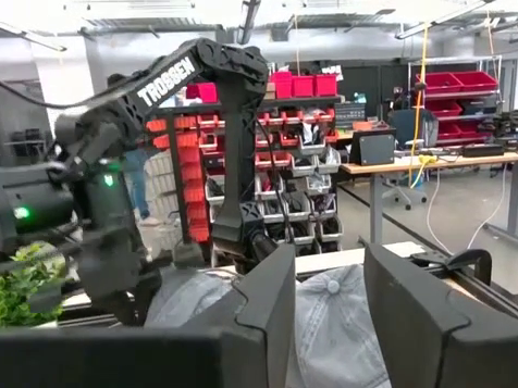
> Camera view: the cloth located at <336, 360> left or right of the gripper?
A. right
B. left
A. right
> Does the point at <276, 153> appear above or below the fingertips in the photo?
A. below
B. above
B. above
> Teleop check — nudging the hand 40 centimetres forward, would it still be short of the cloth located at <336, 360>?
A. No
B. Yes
A. No
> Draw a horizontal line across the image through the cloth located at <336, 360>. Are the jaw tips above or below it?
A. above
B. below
A. above
